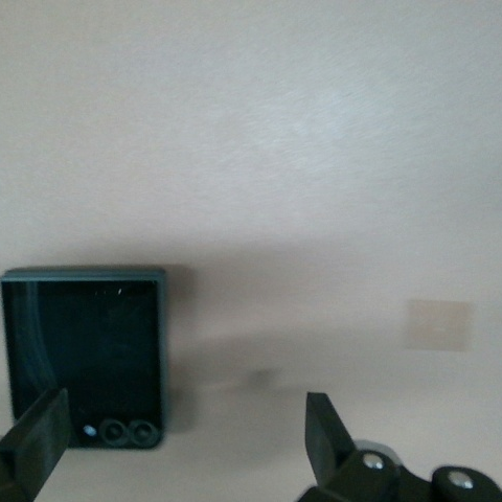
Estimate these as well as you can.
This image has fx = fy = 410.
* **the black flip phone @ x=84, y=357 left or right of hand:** left
